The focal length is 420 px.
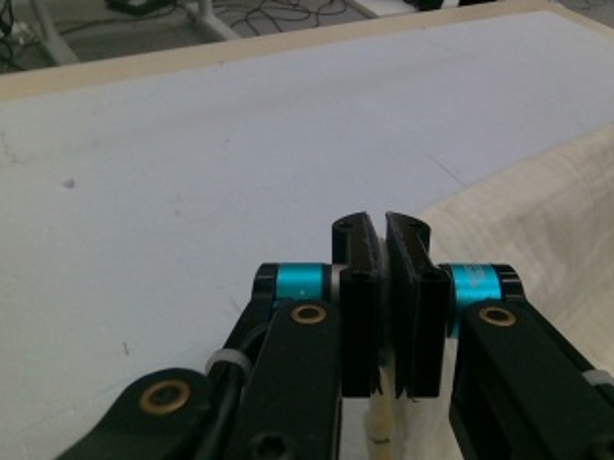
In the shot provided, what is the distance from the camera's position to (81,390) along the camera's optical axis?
14.9 cm

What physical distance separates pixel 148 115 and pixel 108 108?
0.087 feet

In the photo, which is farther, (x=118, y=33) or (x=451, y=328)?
(x=118, y=33)

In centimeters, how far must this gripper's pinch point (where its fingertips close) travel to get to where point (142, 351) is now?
9.9

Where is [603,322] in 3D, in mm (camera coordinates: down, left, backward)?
(41, -131, -174)

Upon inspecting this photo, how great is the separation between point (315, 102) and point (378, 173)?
8.1 centimetres

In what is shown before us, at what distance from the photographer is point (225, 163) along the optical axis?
23.6cm

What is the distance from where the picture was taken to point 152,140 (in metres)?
0.246

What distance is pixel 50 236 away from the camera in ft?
0.638

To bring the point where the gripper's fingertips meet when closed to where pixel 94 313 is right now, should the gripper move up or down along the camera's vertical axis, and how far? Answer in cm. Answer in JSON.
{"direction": "down", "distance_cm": 2.5}

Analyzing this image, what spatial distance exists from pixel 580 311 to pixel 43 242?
24.0 centimetres

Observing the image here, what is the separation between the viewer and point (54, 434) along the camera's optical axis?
139 mm

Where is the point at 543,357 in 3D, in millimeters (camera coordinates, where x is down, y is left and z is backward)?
(19, -35, -58)

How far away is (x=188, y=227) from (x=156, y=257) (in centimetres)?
2.2

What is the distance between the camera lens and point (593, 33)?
1.385 ft

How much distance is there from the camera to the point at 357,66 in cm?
32.6

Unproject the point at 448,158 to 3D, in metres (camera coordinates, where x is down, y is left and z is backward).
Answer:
(-0.045, -0.088, -0.253)

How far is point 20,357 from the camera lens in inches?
6.14

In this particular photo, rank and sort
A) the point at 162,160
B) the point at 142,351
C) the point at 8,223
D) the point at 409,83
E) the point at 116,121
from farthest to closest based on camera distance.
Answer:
1. the point at 409,83
2. the point at 116,121
3. the point at 162,160
4. the point at 8,223
5. the point at 142,351

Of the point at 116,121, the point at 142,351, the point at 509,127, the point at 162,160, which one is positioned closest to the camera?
the point at 142,351

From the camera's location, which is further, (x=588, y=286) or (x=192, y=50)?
(x=192, y=50)

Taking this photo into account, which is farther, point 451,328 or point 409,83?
point 409,83

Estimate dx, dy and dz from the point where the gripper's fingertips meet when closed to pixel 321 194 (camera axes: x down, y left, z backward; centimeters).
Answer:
(-2.6, 1.0, -11.1)

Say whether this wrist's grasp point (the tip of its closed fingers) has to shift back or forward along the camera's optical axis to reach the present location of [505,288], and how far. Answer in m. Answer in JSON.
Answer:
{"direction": "back", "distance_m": 0.035}

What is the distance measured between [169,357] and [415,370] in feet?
0.357

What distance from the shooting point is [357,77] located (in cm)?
31.4

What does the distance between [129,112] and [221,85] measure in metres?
0.064
